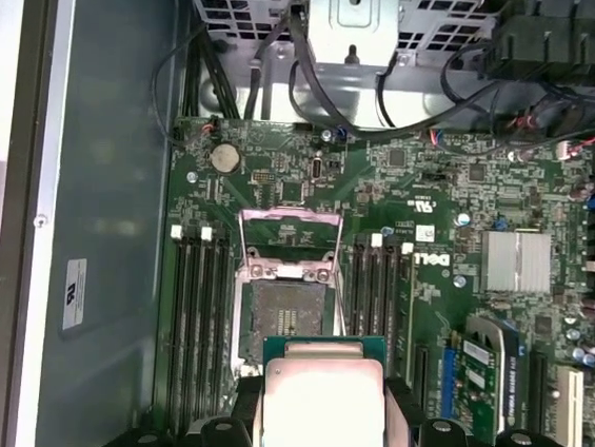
- In this picture, how far from the camera is the green motherboard seen at (x=459, y=186)? Reply in plain English.
- The green motherboard seen at (x=459, y=186) appears at a camera distance of 299 millimetres.
- i need the depth for the open socket seen at (x=285, y=313)
Reply in plain English.
- The distance from the camera to the open socket seen at (x=285, y=313) comes out to 292 millimetres.
- I'd like the distance from the camera to the surface at (x=436, y=38). Reply in plain English.
- The surface at (x=436, y=38) is at a depth of 293 millimetres.
